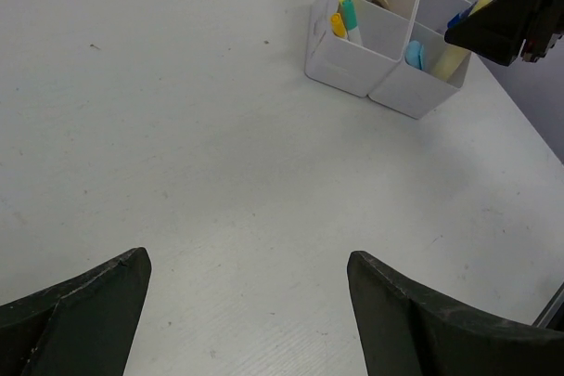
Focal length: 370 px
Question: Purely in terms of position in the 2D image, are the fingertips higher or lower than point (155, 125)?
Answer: lower

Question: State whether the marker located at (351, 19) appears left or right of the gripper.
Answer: right

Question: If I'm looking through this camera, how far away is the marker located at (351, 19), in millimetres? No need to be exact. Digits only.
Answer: 403

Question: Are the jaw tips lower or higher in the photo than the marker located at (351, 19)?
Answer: lower

